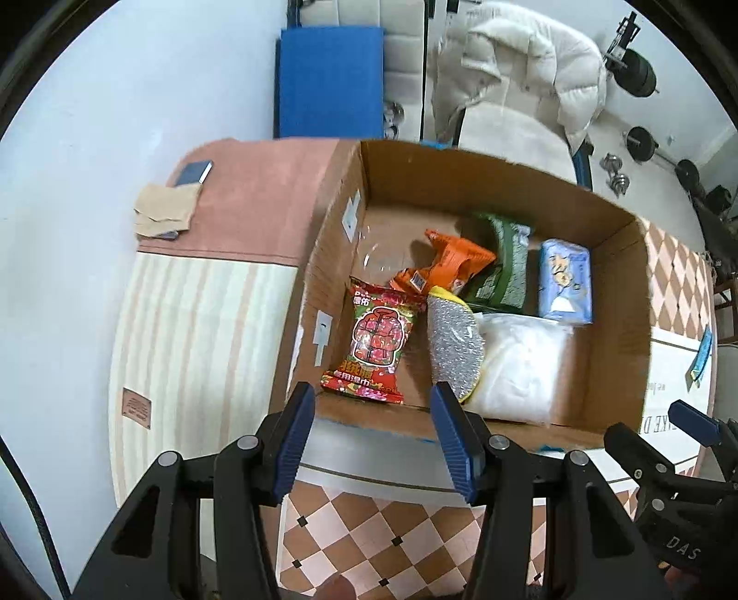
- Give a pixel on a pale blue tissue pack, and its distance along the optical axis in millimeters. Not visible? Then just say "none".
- (565, 286), 265 millimetres
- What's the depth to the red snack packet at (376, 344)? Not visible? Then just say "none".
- Approx. 261 millimetres
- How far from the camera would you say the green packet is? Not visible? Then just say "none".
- Approx. 261 millimetres
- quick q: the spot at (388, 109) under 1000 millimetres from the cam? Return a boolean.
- True
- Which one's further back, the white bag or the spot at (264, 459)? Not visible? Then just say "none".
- The white bag
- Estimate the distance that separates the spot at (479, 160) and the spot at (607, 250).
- Approx. 210 millimetres
